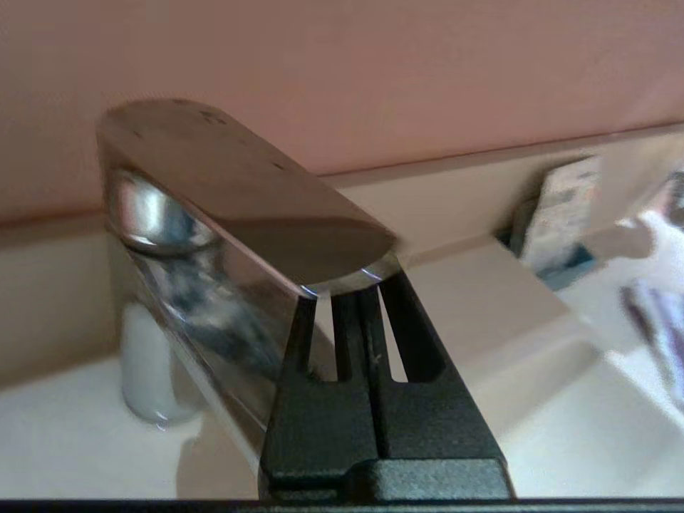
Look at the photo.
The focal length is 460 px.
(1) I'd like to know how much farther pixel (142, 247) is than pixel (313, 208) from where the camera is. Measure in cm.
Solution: ~2.8 centimetres.
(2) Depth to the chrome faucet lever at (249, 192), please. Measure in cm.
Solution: ~10.5 centimetres.
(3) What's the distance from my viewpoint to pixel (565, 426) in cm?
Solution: ~34.6 centimetres.
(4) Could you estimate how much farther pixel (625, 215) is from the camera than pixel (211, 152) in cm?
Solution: ~46.3 centimetres.
